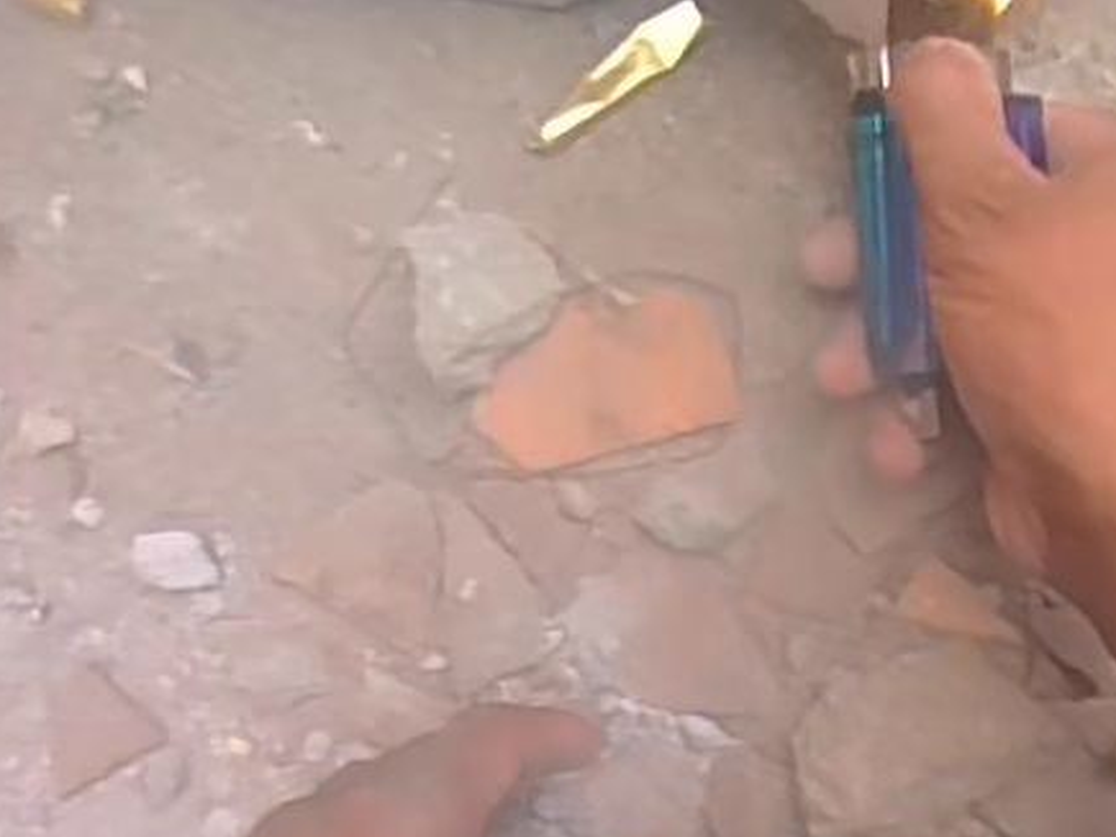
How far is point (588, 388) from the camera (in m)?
0.43
